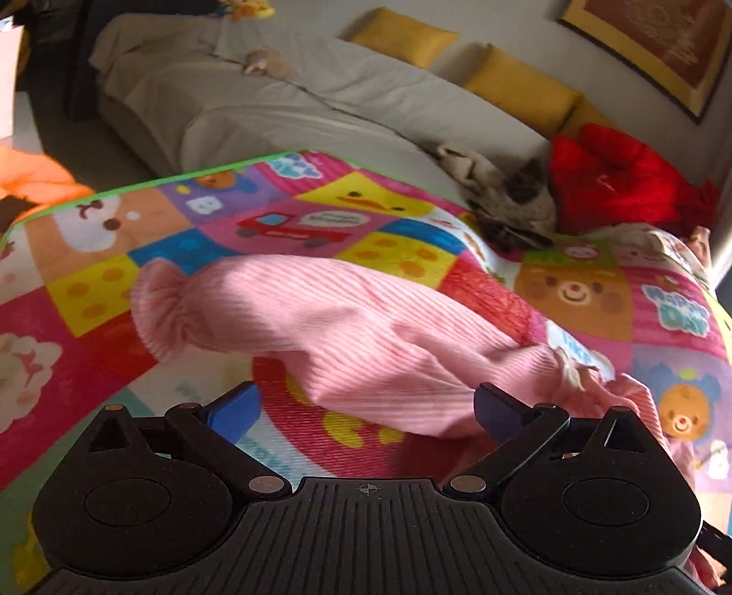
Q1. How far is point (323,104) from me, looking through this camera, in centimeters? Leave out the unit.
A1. 110.6

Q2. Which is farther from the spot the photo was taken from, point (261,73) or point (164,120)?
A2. point (261,73)

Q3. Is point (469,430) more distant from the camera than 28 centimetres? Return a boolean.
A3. False

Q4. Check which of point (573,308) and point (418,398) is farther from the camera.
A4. point (573,308)

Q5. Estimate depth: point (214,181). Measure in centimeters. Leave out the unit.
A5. 44.3

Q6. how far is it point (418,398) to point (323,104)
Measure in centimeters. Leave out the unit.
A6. 123.6

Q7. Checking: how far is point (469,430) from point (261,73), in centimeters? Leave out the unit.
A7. 138.3

